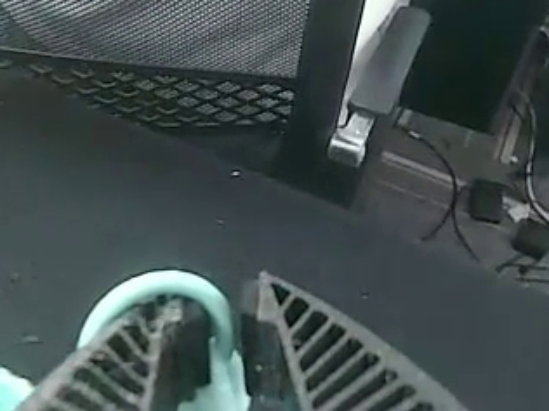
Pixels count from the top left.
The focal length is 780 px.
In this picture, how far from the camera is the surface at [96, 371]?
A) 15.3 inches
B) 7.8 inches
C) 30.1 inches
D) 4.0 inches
D) 4.0 inches
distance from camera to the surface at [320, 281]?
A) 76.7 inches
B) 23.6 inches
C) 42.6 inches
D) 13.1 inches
D) 13.1 inches
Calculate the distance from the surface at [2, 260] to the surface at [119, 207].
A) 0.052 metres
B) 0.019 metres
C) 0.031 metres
A) 0.052 metres
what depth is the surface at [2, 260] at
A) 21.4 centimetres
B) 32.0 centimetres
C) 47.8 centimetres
B) 32.0 centimetres
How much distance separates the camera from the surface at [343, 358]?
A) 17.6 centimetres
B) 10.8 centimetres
B) 10.8 centimetres
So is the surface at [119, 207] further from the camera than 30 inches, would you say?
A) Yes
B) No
B) No
